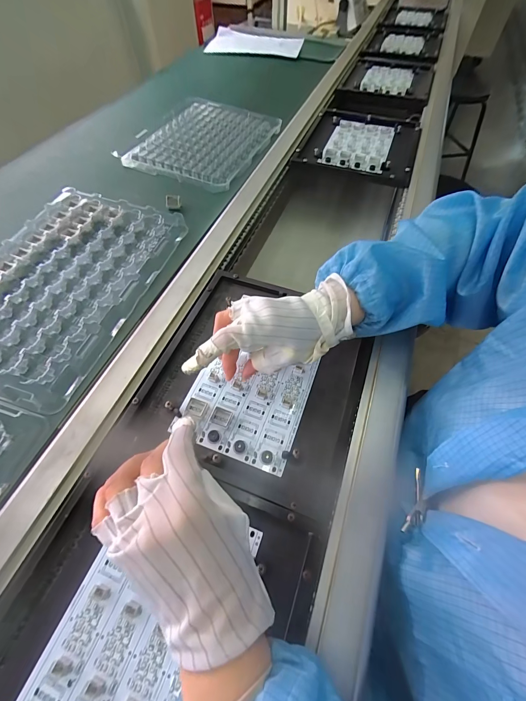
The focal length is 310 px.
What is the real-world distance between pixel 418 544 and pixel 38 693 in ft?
1.040

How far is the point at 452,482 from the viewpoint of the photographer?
236 mm

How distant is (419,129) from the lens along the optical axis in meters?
0.699

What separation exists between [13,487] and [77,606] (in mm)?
123

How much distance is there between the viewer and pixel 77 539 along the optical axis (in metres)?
0.278

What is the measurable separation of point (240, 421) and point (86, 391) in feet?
0.575

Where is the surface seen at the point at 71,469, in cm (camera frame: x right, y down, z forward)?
(-18.7, 11.6, 30.0)

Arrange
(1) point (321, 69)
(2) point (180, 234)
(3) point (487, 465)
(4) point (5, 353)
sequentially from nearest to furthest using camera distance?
1. (3) point (487, 465)
2. (4) point (5, 353)
3. (2) point (180, 234)
4. (1) point (321, 69)

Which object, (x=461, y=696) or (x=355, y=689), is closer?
(x=461, y=696)

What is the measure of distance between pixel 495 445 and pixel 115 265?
0.474 metres

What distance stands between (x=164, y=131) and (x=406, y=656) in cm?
86.8

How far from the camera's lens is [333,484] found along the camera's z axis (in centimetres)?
30.0

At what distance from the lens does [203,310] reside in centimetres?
41.5

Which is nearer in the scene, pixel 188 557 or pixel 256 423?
pixel 188 557

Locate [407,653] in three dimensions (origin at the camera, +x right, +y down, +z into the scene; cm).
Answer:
(11.6, 24.4, 24.6)

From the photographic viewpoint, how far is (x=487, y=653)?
17.3 centimetres

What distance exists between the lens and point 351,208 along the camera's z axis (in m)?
0.716

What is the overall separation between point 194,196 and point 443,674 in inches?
26.03

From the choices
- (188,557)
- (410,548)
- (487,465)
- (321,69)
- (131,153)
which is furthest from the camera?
(321,69)

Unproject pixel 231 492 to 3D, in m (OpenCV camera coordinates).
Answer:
(-0.029, 0.135, 0.291)

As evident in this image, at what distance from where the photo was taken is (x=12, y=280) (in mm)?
414

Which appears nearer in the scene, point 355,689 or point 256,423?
point 355,689

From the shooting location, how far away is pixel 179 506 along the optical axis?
0.185 metres
